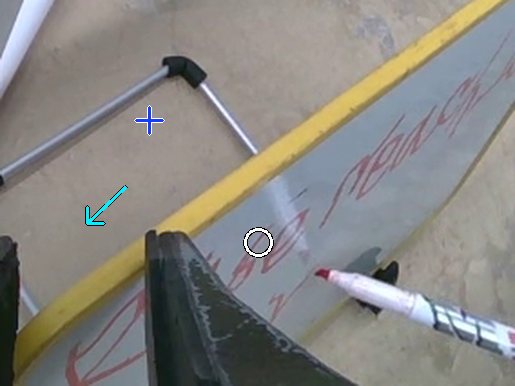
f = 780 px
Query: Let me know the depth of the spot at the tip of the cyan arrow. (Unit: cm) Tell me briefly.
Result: Its depth is about 37.1 centimetres.
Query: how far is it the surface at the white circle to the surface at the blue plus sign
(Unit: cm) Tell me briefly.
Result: roughly 21.2 centimetres
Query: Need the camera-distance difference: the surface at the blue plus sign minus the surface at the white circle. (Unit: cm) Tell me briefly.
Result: 19.8 centimetres.
